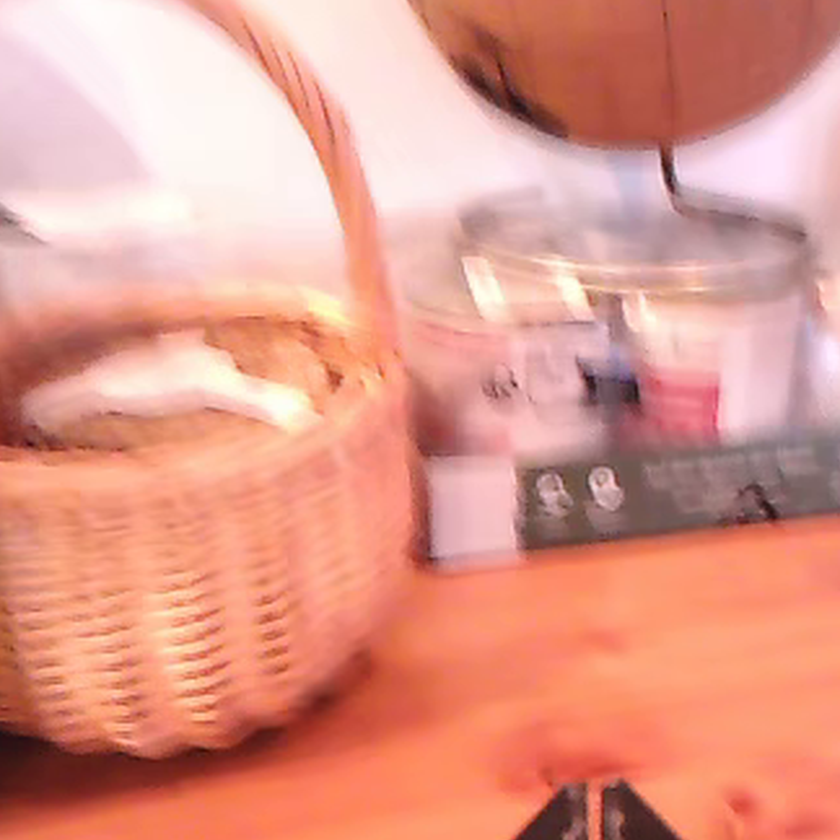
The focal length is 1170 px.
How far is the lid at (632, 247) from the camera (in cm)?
63.3
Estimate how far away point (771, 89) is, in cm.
58.1
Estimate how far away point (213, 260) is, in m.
0.672
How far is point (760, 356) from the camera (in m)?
0.569
